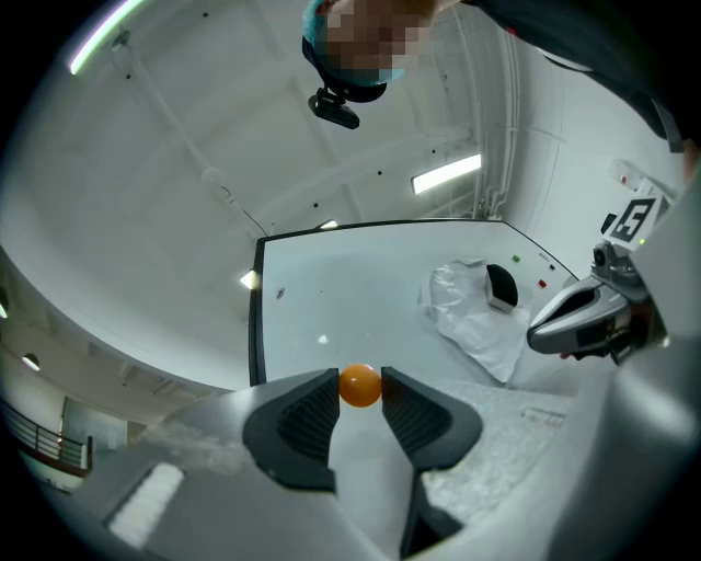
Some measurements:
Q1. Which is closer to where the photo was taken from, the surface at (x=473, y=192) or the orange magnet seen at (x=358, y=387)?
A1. The orange magnet seen at (x=358, y=387).

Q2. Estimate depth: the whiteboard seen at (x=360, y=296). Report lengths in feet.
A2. Roughly 0.9 feet.

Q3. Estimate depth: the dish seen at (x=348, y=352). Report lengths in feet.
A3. I can't spot any dish.

